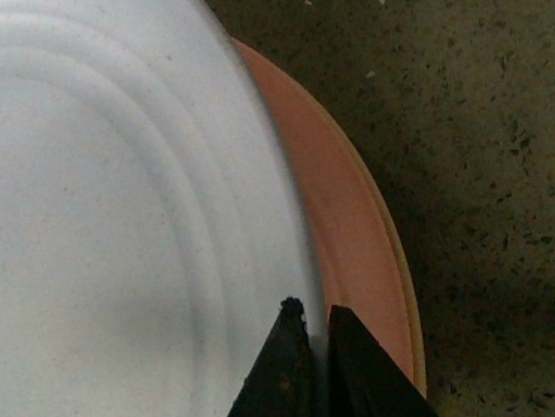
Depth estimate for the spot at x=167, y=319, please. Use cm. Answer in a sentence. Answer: The spot at x=167, y=319 has a depth from the camera of 12.8cm.
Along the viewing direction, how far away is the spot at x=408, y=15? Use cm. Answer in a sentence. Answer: The spot at x=408, y=15 lies at roughly 18.3cm from the camera.
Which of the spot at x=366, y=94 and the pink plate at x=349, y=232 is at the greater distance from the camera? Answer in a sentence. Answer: Of the spot at x=366, y=94 and the pink plate at x=349, y=232, the more remote from the camera is the spot at x=366, y=94.
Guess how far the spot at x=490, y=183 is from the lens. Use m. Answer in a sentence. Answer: The depth of the spot at x=490, y=183 is 0.164m.
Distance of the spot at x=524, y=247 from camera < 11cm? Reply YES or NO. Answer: NO
